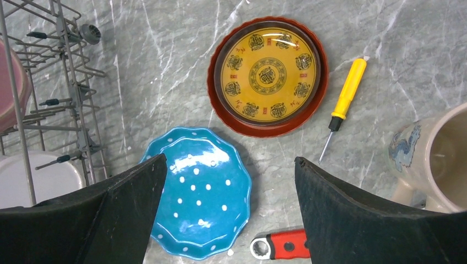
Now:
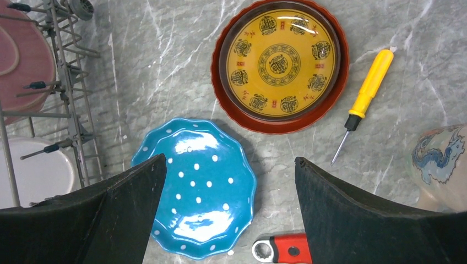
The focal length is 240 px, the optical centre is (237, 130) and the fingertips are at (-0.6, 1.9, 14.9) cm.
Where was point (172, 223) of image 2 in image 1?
[174, 226]
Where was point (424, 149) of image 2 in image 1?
[396, 142]
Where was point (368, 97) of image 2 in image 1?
[347, 100]
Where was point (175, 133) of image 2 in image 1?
[176, 141]
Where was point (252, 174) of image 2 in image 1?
[247, 176]
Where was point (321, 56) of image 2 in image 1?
[304, 67]
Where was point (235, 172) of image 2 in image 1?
[232, 175]
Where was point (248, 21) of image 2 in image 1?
[239, 39]
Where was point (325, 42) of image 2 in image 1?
[307, 54]
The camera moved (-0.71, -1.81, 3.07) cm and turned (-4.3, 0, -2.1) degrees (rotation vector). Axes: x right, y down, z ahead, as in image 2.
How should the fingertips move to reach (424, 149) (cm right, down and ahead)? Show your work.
Match in image 1: (396, 142)
Lens distortion: small
Without the rotation = (396, 142) rotated by (4.3, 0, 2.1) degrees = (395, 130)
Parallax in x = 395 − 424 = -29 px
Pixels from centre = 395 − 237 = 158 px
Depth = (focal length × move right − pixels from centre × move ahead) ÷ parallax = (240 × (-0.71) − 158 × 3.07) ÷ (-29) = (-170.4 − 485.06) ÷ (-29) = -655.46 ÷ (-29) = 22.6 cm
Right of the camera ≈ 17.8 cm
Down from the camera ≈ 1.8 cm
From the fingertips = (right, down, depth) − fingertips = (17.8, 1.8, 22.6) − (-0.6, 1.9, 14.9) = (18.4, -0.1, 7.7) cm
Would the fingertips close on that exact spot? no
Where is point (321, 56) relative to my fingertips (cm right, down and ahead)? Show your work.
Match in image 1: (304, 67)
Lens distortion: small
Without the rotation = (304, 67) rotated by (4.3, 0, 2.1) degrees = (308, 50)
Parallax in x = 308 − 321 = -13 px
Pixels from centre = 308 − 237 = 71 px
Depth = (focal length × move right − pixels from centre × move ahead) ÷ parallax = (240 × (-0.71) − 71 × 3.07) ÷ (-13) = (-170.4 − 217.97) ÷ (-13) = -388.37 ÷ (-13) = 29.9 cm
Right of the camera = (x − centre x) × depth ÷ focal length = (321 − 237) × 29.9 ÷ 240 = 10.5 cm
Down from the camera = (y − centre y) × depth ÷ focal length = (56 − 130) × 29.9 ÷ 240 = -9.2 cm
From the fingertips = (right, down, depth) − fingertips = (10.5, -9.2, 29.9) − (-0.6, 1.9, 14.9) = (11.1, -11.1, 15.0) cm
Would the fingertips close on that exact spot? no
